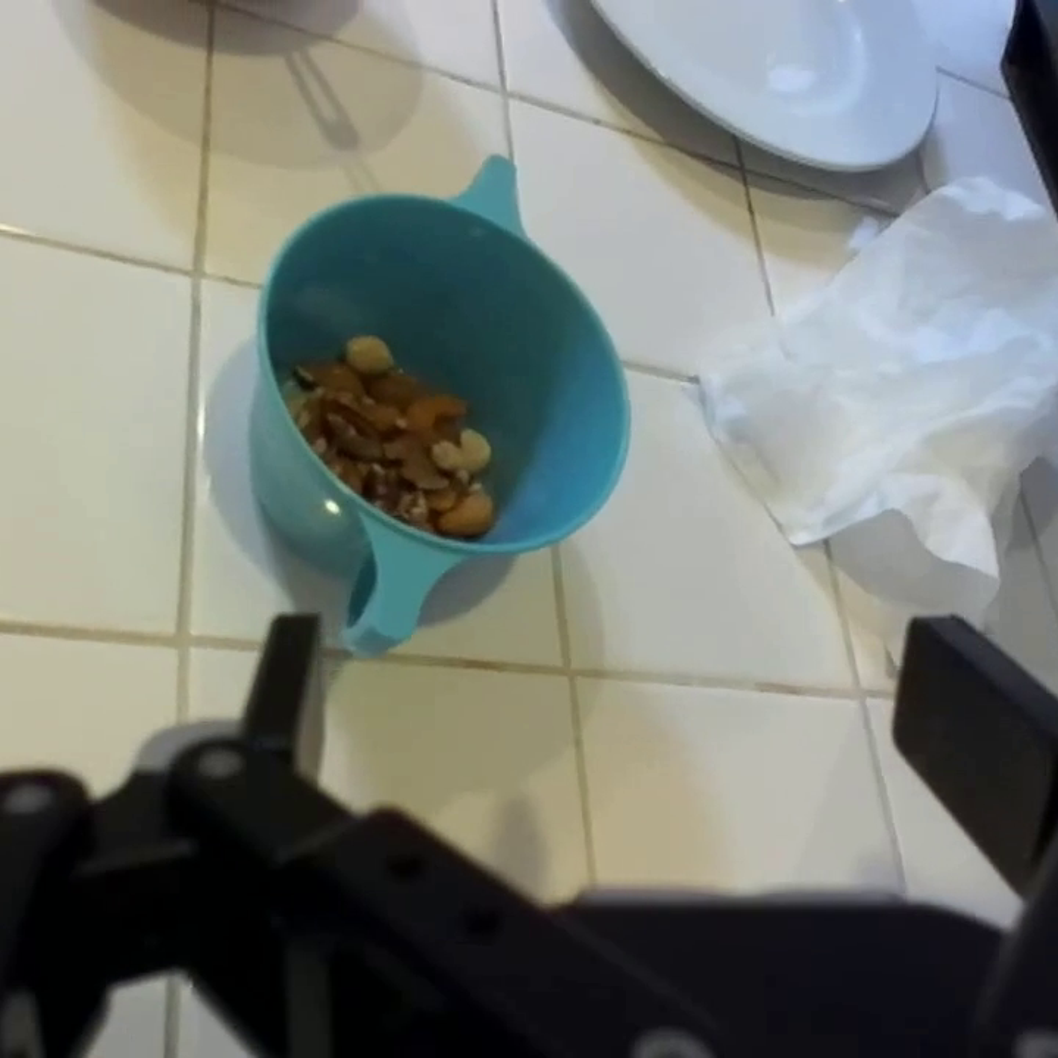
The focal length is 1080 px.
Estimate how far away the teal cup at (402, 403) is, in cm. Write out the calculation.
True size ≈ 10.1 cm
Opposite edges: (250, 492), (585, 297)
Apparent size = √((585 − 250)² + (492 − 297)²) = 388 px
Depth = focal length × true size / apparent size = 1080 × 10.1 / 388 = 28.1 cm
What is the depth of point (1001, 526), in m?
0.37
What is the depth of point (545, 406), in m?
0.29
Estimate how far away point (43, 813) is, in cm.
10.4
